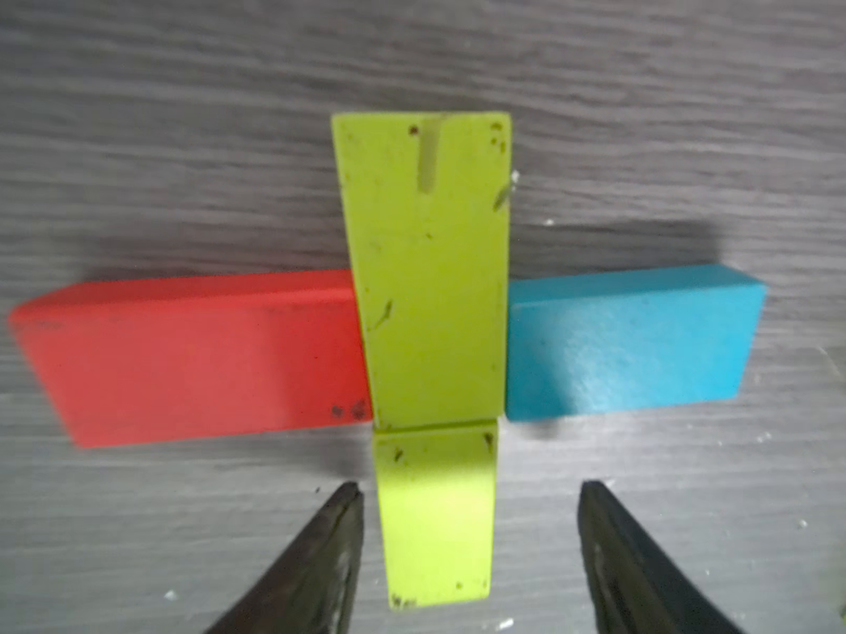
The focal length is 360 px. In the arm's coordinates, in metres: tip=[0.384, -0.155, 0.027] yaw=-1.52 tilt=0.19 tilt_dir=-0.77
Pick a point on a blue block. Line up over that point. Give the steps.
Blue block: at (629, 341)
Where the gripper would land: (464, 506)
Error right in the picture: about 0.037 m
Error up in the picture: about 0.046 m
Picture right, in the arm's axes = (cos(yaw), sin(yaw)) = (cos(-1.52), sin(-1.52)) = (0.051, -0.999)
Picture up, in the arm's axes = (-sin(yaw), cos(yaw)) = (0.999, 0.051)
Move = error right * picture right + error up * picture up = 0.037 * (0.051, -0.999) + 0.046 * (0.999, 0.051) = (0.048, -0.035) m
New position = tip + move = (0.384, -0.155) + (0.048, -0.035) = (0.432, -0.190) m
Distance to move = sqrt(0.048^2 + (-0.035)^2) = 0.059 m
Lined up before moving (within 0.02 m)? 0.059 >= 0.02, so no
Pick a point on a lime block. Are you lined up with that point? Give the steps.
Lime block: at (424, 263)
Where the gripper would land: (464, 506)
Error right in the picture: about -0.008 m
Error up in the picture: about 0.064 m
Picture right, in the arm's axes = (cos(yaw), sin(yaw)) = (cos(-1.52), sin(-1.52)) = (0.051, -0.999)
Picture up, in the arm's axes = (-sin(yaw), cos(yaw)) = (0.999, 0.051)
Move = error right * picture right + error up * picture up = -0.008 * (0.051, -0.999) + 0.064 * (0.999, 0.051) = (0.064, 0.011) m
New position = tip + move = (0.384, -0.155) + (0.064, 0.011) = (0.448, -0.144) m
Distance to move = sqrt(0.064^2 + 0.011^2) = 0.065 m
Lined up (within 0.02 m)? 0.065 >= 0.02, so no
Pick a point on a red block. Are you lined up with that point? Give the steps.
Red block: at (195, 356)
Where the gripper would land: (464, 506)
Error right in the picture: about -0.054 m
Error up in the picture: about 0.048 m
Picture right, in the arm's axes = (cos(yaw), sin(yaw)) = (cos(-1.52), sin(-1.52)) = (0.051, -0.999)
Picture up, in the arm's axes = (-sin(yaw), cos(yaw)) = (0.999, 0.051)
Move = error right * picture right + error up * picture up = -0.054 * (0.051, -0.999) + 0.048 * (0.999, 0.051) = (0.045, 0.056) m
New position = tip + move = (0.384, -0.155) + (0.045, 0.056) = (0.429, -0.099) m
Distance to move = sqrt(0.045^2 + 0.056^2) = 0.072 m
Lined up (within 0.02 m)? 0.072 >= 0.02, so no
